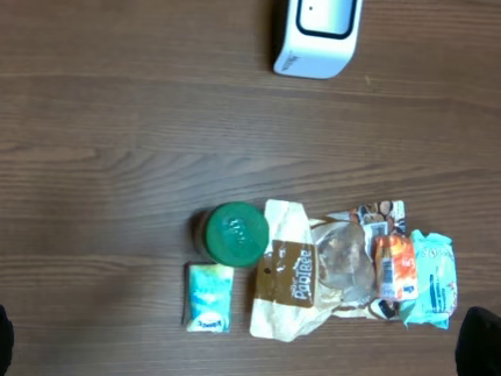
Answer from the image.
If the white scanner and the ribbed green lid swapped places, which way would the white scanner have to move across the image, right or left?
=> Left
If someone viewed this photo upside down, would the white scanner look higher than the ribbed green lid to them?
=> No
If a visual-servo error is the white scanner's pixel position minus the ribbed green lid's, does the x part of that error point right or left?
=> Right
